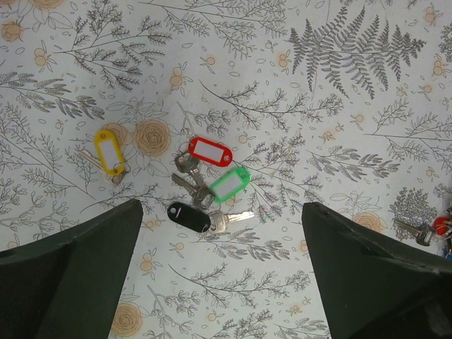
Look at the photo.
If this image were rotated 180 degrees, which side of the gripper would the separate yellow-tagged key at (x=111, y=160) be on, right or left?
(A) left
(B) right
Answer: B
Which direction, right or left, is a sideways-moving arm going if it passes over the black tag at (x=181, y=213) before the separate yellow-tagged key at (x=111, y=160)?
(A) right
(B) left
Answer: B
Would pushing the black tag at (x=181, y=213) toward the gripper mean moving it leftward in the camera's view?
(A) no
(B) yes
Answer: A
